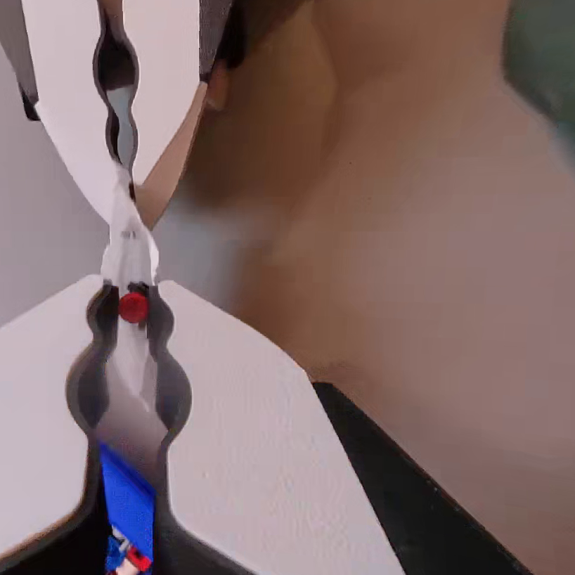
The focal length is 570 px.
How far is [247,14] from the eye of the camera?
0.320 m

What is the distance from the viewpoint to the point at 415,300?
287mm

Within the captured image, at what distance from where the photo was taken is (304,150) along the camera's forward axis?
0.990 ft

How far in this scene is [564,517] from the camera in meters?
0.268

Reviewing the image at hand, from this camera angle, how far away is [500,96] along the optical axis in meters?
0.326

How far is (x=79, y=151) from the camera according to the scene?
0.189 m

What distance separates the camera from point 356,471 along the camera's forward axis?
0.269 ft

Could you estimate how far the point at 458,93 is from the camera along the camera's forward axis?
324 mm
